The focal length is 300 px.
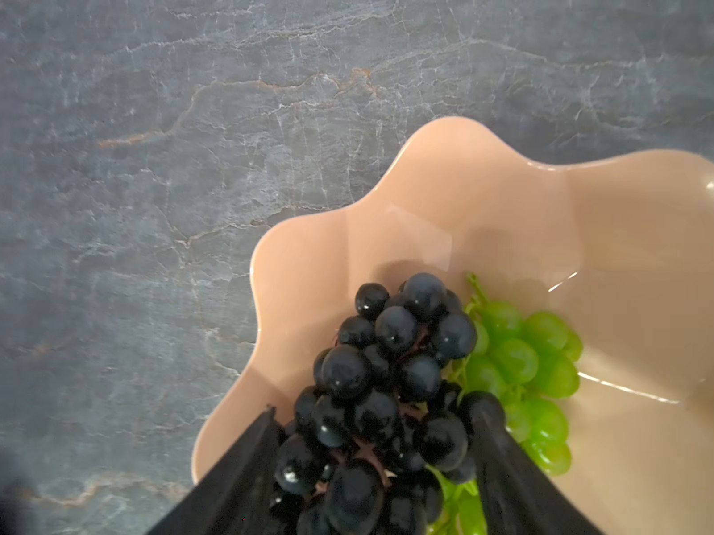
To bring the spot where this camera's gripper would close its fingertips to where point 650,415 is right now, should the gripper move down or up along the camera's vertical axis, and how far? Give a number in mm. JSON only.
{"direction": "down", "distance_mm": 18}

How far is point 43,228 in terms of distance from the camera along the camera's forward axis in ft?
0.919

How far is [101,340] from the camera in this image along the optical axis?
24.9 centimetres

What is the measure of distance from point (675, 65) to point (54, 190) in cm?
47.9

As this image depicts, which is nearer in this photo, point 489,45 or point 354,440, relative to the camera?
point 354,440

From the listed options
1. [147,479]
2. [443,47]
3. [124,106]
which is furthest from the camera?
[124,106]

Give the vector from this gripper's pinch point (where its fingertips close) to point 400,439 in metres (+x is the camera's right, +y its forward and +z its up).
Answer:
(0.012, 0.015, -0.011)

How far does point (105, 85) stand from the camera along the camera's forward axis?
0.283m

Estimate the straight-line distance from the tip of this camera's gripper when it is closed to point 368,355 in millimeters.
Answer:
30

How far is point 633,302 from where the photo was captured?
13.3 centimetres

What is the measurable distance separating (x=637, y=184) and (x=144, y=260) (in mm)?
313

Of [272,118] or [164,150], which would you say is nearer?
[272,118]

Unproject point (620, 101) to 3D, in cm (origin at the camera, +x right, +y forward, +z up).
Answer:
(16.1, 17.2, 9.5)

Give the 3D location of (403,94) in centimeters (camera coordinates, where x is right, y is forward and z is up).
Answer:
(3.3, 20.8, 11.5)

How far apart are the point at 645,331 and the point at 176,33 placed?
0.393 meters

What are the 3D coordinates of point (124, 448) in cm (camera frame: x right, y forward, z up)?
(-16.8, 23.2, -12.3)

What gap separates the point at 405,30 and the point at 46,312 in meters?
0.358

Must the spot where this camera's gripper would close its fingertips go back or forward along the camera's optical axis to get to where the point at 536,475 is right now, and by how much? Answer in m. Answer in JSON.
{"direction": "back", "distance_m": 0.029}

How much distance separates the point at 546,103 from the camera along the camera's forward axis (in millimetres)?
183

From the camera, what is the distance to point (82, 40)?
29.8 cm

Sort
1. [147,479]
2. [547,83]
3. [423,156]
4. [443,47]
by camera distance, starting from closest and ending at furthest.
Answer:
[423,156]
[547,83]
[443,47]
[147,479]

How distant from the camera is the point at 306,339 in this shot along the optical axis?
16.6 cm

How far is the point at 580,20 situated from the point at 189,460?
380mm

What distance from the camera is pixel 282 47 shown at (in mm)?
239

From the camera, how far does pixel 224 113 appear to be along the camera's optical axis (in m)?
0.245

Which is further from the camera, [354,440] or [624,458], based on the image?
[624,458]

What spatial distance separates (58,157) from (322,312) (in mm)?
303
